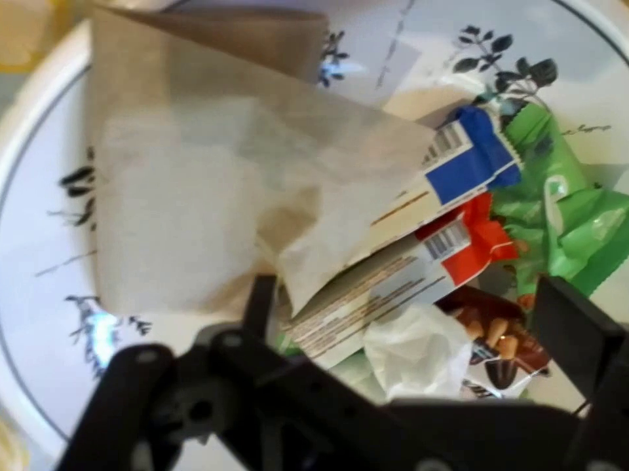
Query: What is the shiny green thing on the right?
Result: It looks like a crinkled plastic wrapper or packet.
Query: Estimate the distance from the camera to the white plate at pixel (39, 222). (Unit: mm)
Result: 199 millimeters
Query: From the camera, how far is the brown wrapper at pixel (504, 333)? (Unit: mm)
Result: 273 millimeters
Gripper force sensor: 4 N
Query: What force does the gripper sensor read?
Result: 4 N
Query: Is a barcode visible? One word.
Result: Yes
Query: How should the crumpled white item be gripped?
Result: Pinch it gently, since it looks thin and could tear easily.
